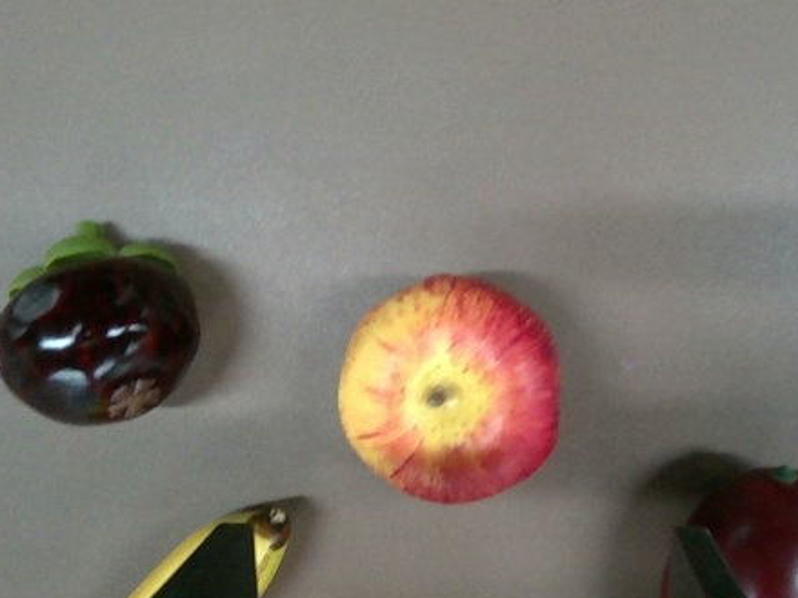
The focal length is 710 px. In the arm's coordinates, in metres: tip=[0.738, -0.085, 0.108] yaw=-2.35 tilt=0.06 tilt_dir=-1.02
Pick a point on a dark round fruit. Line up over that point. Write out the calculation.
Dark round fruit: pixel (95, 340)
Going straight down, the gripper lands at: (471, 500)
Gap right in the picture ≈ -0.118 m
Gap up in the picture ≈ 0.051 m
Picture right, in the arm's axes = (cos(yaw), sin(yaw)) = (cos(-2.35), sin(-2.35)) = (-0.703, -0.711)
Picture up, in the arm's axes = (-sin(yaw), cos(yaw)) = (0.711, -0.703)
Move = gap right × picture right + gap up × picture up = -0.118 × (-0.703, -0.711) + 0.051 × (0.711, -0.703) = (0.119, 0.048) m
New position = tip + move = (0.738, -0.085) + (0.119, 0.048) = (0.857, -0.037) m
Length of the move = √(0.119² + 0.048²) = 0.128 m
Lined up already (within 0.02 m)? 0.128 ≥ 0.02, so no
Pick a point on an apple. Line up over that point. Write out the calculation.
Apple: pixel (451, 364)
Going straight down, the gripper lands at: (471, 500)
Gap right in the picture ≈ -0.005 m
Gap up in the picture ≈ 0.042 m
Picture right, in the arm's axes = (cos(yaw), sin(yaw)) = (cos(-2.35), sin(-2.35)) = (-0.703, -0.711)
Picture up, in the arm's axes = (-sin(yaw), cos(yaw)) = (0.711, -0.703)
Move = gap right × picture right + gap up × picture up = -0.005 × (-0.703, -0.711) + 0.042 × (0.711, -0.703) = (0.033, -0.026) m
New position = tip + move = (0.738, -0.085) + (0.033, -0.026) = (0.771, -0.111) m
Length of the move = √(0.033² + (-0.026)²) = 0.042 m
Lined up already (within 0.02 m)? 0.042 ≥ 0.02, so no
